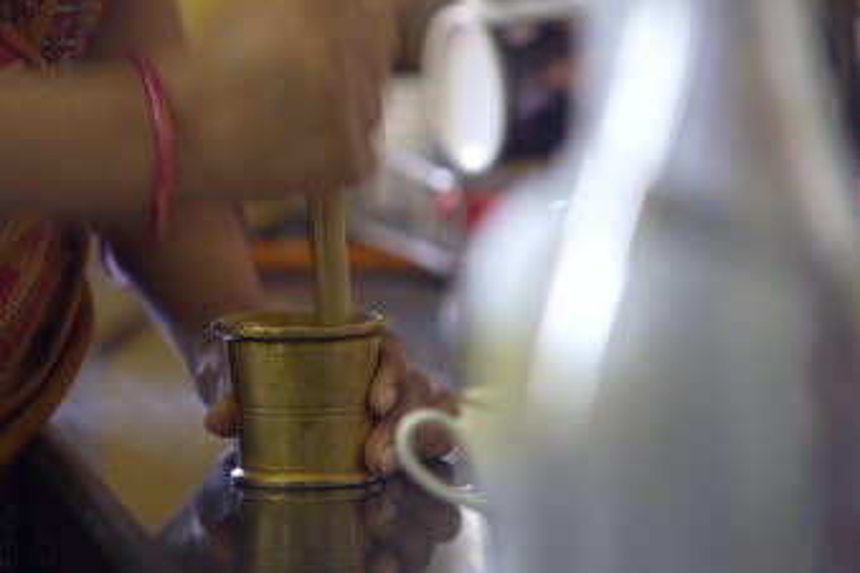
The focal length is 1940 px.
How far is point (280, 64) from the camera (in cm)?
81.1
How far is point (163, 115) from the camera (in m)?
0.799
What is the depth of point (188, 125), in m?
0.806
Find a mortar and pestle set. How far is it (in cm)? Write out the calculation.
Location: (305, 376)
Edge pixels: (290, 488), (331, 193)
Apparent span = √((331 - 290)² + (488 - 193)²) = 298 px
Real span ≈ 14.3 cm
Distance from the camera = focal length · real span / apparent span = 1940 · 14.3 / 298 = 93.1 cm
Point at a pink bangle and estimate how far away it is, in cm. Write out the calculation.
Location: (161, 148)
Edge pixels: (148, 62), (163, 239)
Apparent span = √((163 - 148)² + (239 - 62)²) = 178 px
Real span ≈ 7.3 cm
Distance from the camera = focal length · real span / apparent span = 1940 · 7.3 / 178 = 79.6 cm
